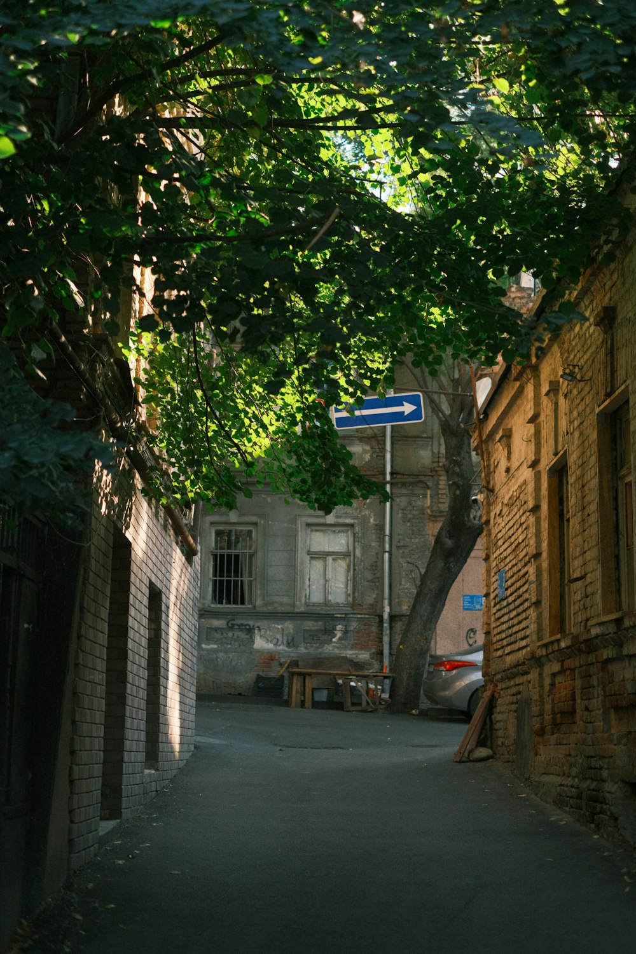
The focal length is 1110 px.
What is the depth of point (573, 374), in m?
10.01
